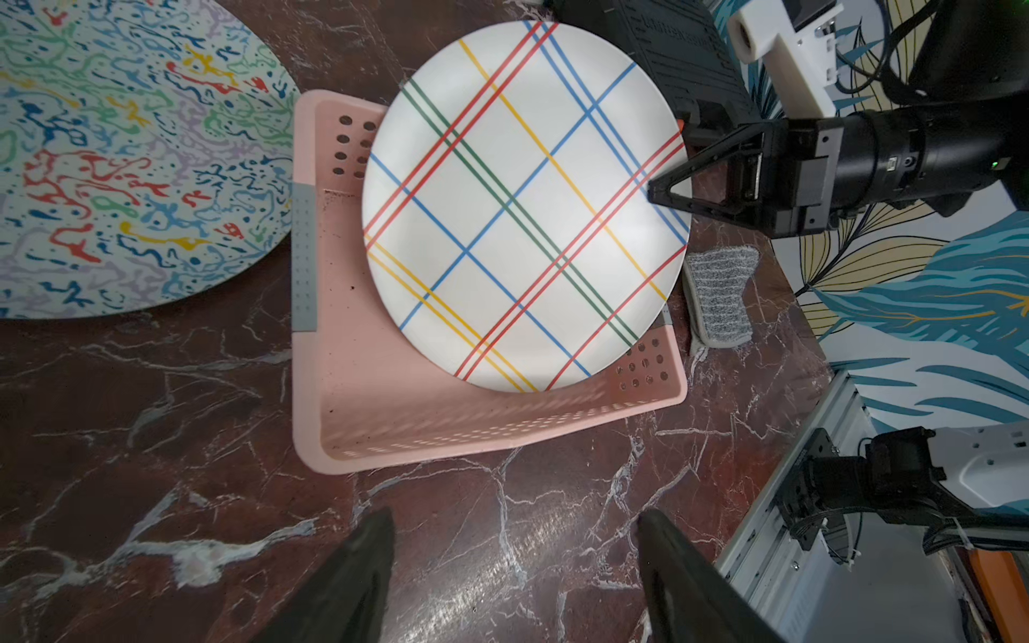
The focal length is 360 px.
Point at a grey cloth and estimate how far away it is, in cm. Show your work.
Location: (722, 296)
Edge pixels: (720, 247), (724, 347)
Size in pixels = sqrt((724 - 720)^2 + (347 - 247)^2) = 100 px
Real size: about 13.1 cm
Distance from the camera = focal length * real size / size in pixels = 360 * 13.1 / 100 = 47.2 cm
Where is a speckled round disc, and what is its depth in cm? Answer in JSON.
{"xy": [111, 167], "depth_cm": 22.0}
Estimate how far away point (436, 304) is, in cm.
27.1
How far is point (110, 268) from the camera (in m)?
0.205
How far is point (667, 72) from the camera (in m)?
0.507
